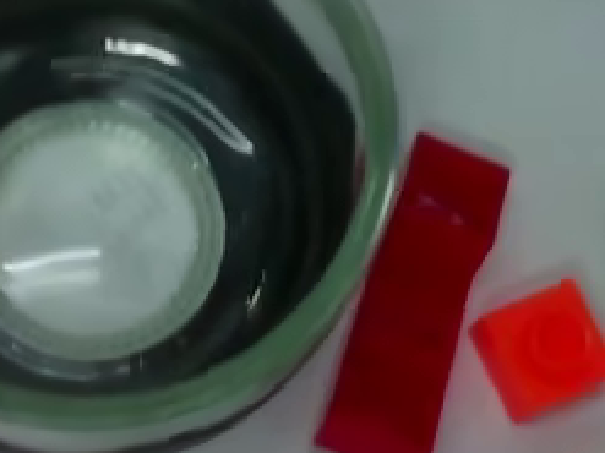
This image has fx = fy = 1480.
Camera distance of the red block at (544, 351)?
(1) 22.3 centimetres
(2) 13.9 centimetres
(1)
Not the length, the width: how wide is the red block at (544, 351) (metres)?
0.018 metres
